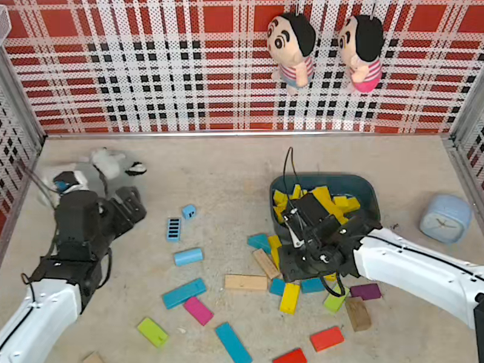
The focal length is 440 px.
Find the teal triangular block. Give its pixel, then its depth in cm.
(260, 240), 99.6 cm
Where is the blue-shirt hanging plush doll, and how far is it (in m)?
(291, 37), 0.926 m
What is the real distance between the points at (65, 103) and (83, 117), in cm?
6.5
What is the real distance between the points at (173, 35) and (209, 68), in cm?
12.7
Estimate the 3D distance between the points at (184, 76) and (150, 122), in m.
0.194
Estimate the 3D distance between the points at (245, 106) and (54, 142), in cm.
54.2
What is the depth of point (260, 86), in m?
1.175
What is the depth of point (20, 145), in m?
1.209
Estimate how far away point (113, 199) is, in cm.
76.7
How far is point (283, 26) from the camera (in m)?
0.946
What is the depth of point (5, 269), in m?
0.984
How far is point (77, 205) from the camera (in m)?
0.645
